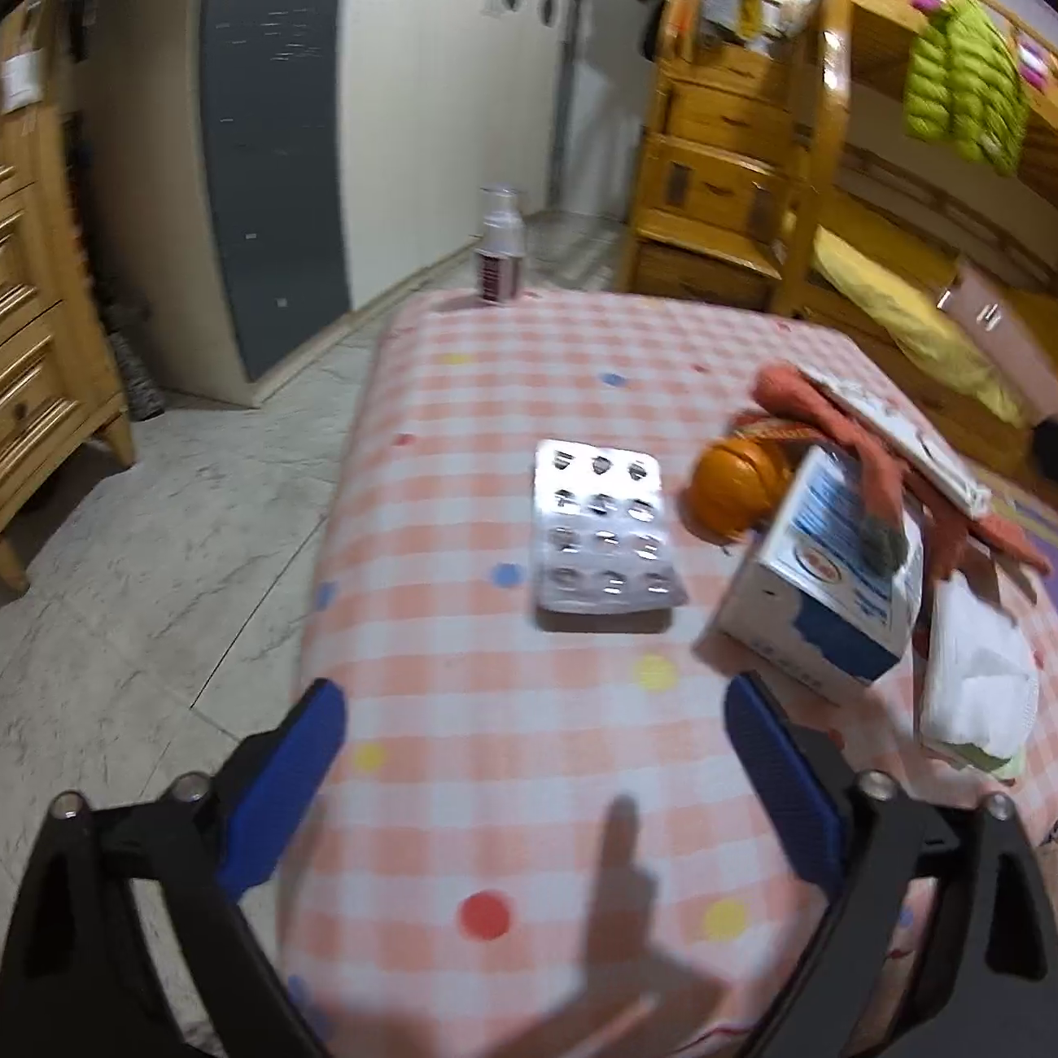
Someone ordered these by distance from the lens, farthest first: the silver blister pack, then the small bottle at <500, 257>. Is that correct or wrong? wrong
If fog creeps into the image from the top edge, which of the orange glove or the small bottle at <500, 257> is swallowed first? the small bottle
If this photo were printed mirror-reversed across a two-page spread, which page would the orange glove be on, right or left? left
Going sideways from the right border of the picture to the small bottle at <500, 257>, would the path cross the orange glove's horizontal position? yes
